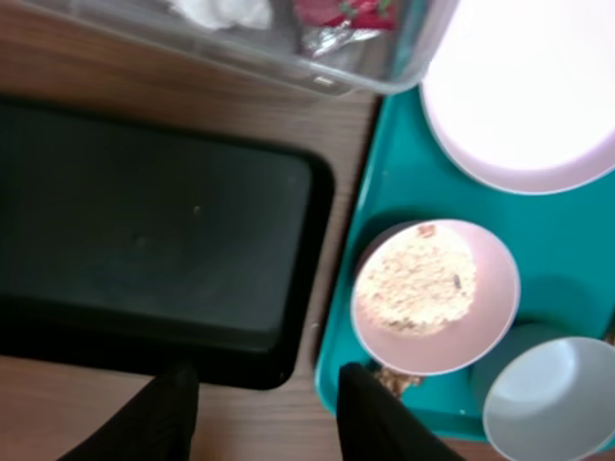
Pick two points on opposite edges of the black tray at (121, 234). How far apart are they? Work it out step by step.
Actual size ≈ 18.3 cm
Edge pixels: (84, 363), (130, 123)
Size in the image = √((130 − 84)² + (363 − 123)²) = 244 px
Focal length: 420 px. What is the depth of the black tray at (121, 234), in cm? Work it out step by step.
Depth = focal length × actual size / size in the image = 420 × 18.3 / 244 = 31.5 cm
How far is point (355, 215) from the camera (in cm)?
31.3
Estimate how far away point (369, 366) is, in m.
0.359
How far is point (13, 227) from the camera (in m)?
0.315
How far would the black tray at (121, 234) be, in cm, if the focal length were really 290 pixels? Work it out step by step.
Depth = focal length × actual size / size in the image = 290 × 18.3 / 244 = 21.8 cm
